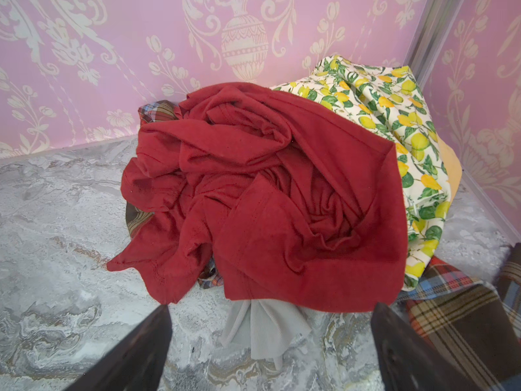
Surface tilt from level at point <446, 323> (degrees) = 35
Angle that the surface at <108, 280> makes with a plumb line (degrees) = 90
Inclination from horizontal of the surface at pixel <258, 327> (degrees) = 24
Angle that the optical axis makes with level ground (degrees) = 55
